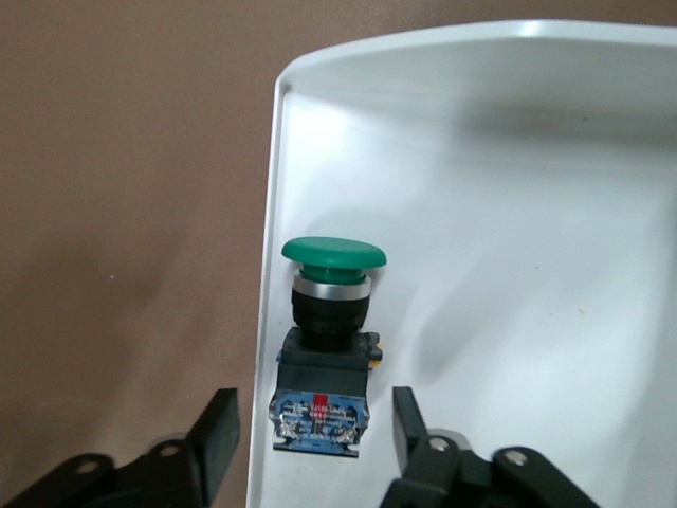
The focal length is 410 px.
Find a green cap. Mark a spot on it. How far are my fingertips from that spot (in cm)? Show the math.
Where the fingertips would meet: pixel (314, 404), depth ≈ 16.4 cm
Green cap: pixel (340, 261), depth ≈ 15.2 cm
Ahead = object depth - fingertip depth = 15.2 - 16.4 = -1.2 cm
Right of the fingertips ≈ 1.0 cm
Down from the fingertips ≈ -5.7 cm
Total distance = √(ahead² + right² + down²) = √((-1.2)² + 1.0² + (-5.7)²) = 5.9 cm
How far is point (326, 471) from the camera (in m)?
0.204
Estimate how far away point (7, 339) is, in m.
0.264
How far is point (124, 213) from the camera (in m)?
0.254
